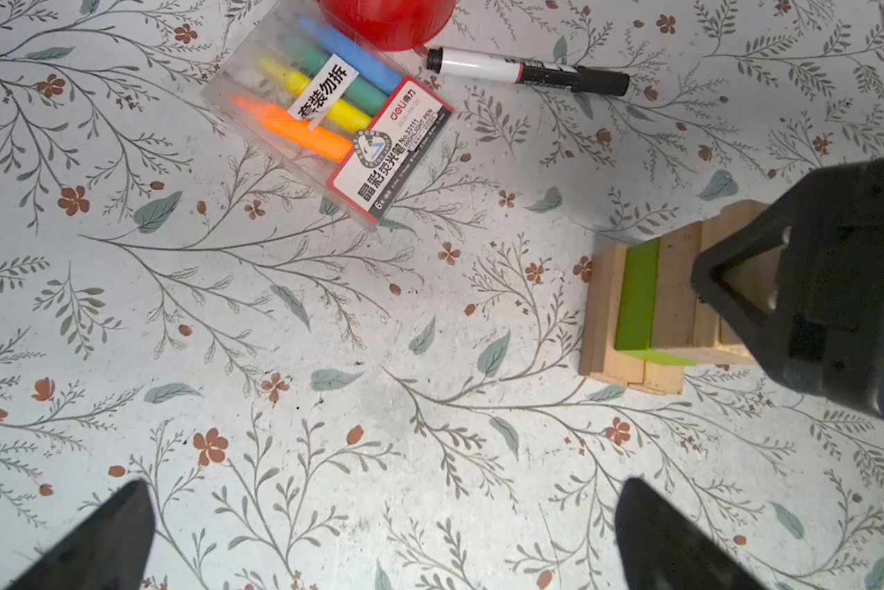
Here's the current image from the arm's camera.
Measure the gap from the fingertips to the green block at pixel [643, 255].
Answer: 24 cm
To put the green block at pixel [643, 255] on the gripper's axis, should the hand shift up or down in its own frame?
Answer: down
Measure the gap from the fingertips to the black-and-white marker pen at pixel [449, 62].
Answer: 29 cm
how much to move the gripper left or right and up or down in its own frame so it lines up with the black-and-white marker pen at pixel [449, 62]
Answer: right 5 cm, then up 5 cm
